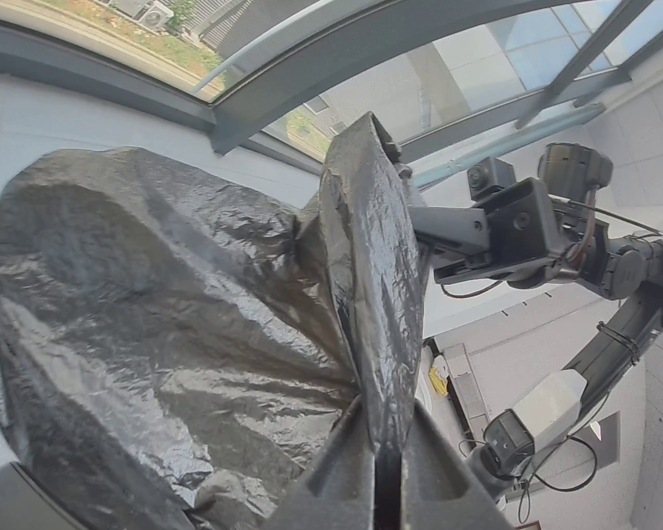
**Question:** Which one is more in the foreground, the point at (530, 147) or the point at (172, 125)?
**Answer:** the point at (172, 125)

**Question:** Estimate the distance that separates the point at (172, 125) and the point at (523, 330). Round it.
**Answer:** about 3.8 m

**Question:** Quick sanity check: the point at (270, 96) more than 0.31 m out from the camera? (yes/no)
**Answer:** yes

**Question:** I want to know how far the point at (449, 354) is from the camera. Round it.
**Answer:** about 3.2 m

